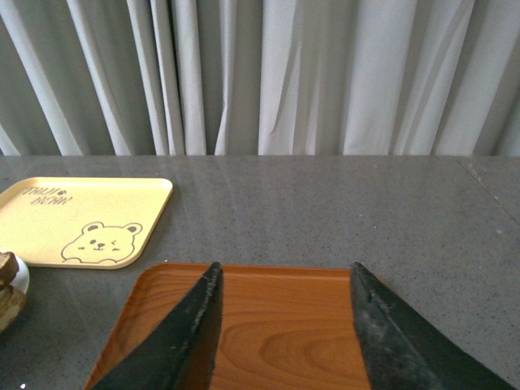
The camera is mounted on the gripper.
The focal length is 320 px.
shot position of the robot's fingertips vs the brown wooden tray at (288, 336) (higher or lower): Higher.
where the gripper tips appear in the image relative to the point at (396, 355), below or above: Above.
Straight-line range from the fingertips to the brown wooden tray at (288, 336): 27cm.
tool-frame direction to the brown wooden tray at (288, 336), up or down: Down.
